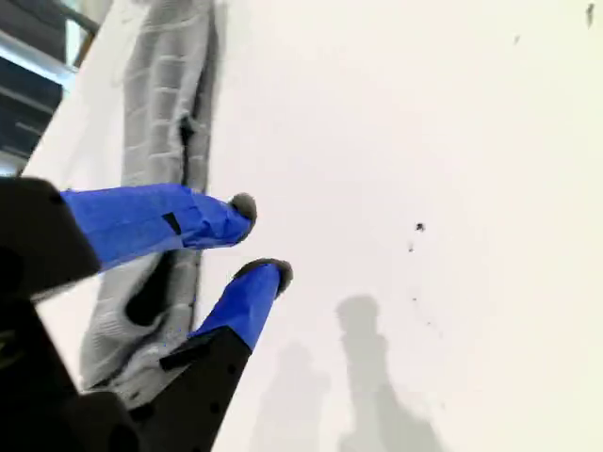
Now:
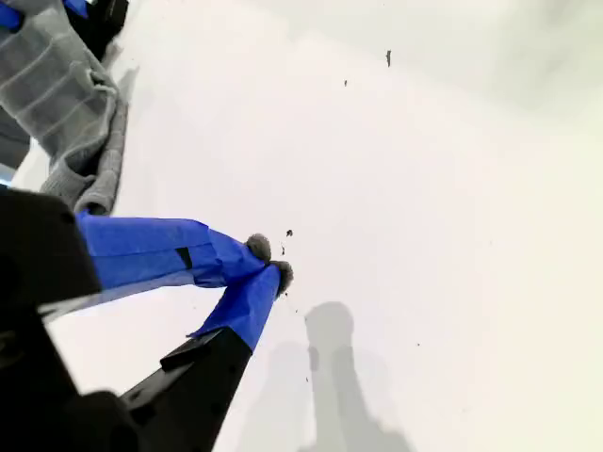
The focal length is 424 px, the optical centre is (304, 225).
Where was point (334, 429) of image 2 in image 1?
out of view
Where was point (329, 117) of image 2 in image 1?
[483, 98]
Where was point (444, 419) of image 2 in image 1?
out of view
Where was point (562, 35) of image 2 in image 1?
out of view
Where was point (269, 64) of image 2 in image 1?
[396, 16]
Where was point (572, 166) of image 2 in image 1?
out of view
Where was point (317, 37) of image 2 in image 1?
out of view
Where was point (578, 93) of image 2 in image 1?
out of view
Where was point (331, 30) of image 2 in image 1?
out of view
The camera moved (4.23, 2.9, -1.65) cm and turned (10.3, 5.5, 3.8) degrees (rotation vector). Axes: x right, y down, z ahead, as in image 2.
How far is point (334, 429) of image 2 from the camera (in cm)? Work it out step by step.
Match in image 1: out of view, so can't triangulate
Estimated depth ~ 14.3 cm
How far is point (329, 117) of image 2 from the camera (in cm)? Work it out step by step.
Match in image 1: (483, 98)
Lens distortion: small
Without the rotation = (483, 98) rotated by (-10.3, -5.5, -3.8) degrees = (425, 171)
Shift in x = 425 - 329 = 96 px
Pixels from centre = 425 - 304 = 121 px
Depth = (focal length * move right - pixels from centre * move ahead) / shift = (424 * 4.23 - 121 * (-1.65)) / 96 = (1793.52 - (-199.65)) / 96 = 1993.17 / 96 = 20.8 cm
